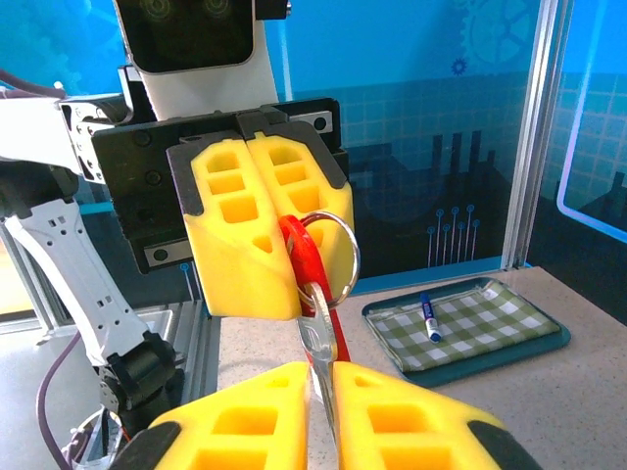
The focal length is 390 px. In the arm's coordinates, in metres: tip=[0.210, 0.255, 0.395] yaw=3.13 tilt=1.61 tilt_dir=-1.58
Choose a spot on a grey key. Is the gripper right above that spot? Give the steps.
Grey key: at (319, 343)
Where the gripper would land: (320, 381)
Error right in the picture: about 0.000 m
Error up in the picture: about 0.007 m
Picture right, in the arm's axes = (cos(yaw), sin(yaw)) = (cos(3.13), sin(3.13)) = (-1.000, 0.012)
Picture up, in the arm's axes = (-sin(yaw), cos(yaw)) = (-0.012, -1.000)
Move = error right * picture right + error up * picture up = 0.000 * (-1.000, 0.012) + 0.007 * (-0.012, -1.000) = (0.000, -0.007) m
Target = tip + move = (0.210, 0.255) + (0.000, -0.007) = (0.210, 0.248) m
Length of the move = sqrt(0.000^2 + (-0.007)^2) = 0.007 m
Lined up (within 0.02 m)? 0.007 < 0.02, so yes
